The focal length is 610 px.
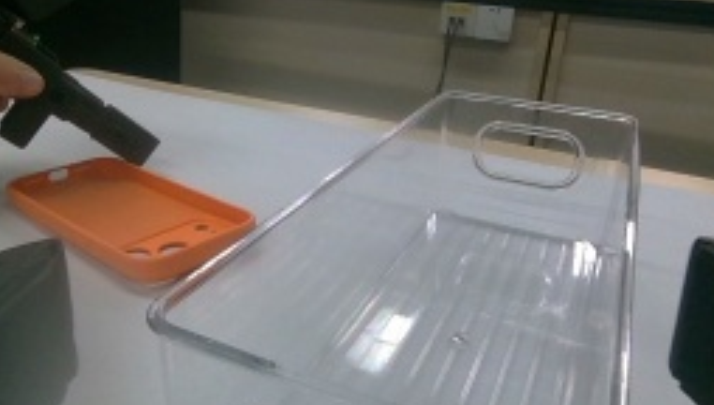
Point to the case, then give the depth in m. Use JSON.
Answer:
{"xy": [127, 217], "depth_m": 0.334}

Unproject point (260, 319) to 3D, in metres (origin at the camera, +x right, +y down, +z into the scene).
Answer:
(-0.029, 0.035, 0.180)

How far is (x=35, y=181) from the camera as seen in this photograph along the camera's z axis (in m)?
0.356

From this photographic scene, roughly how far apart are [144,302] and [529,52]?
4.590 feet

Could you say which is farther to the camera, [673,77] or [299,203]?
[673,77]

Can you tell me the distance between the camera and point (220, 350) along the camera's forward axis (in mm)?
127

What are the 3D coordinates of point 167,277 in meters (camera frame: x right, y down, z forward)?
(-0.089, 0.035, 0.281)

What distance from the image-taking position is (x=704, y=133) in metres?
1.438

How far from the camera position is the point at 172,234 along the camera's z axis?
0.318 m

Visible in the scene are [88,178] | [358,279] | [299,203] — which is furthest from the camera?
[88,178]

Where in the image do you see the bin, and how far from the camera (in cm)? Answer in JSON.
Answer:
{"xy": [510, 302], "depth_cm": 28.5}

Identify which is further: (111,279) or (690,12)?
(690,12)

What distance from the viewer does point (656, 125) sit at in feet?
4.820

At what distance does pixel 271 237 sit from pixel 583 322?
163 millimetres

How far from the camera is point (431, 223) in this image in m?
0.357

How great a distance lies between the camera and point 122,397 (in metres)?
0.211

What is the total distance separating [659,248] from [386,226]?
16.8cm

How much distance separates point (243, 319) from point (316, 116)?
1.500ft

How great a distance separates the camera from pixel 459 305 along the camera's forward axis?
0.923ft
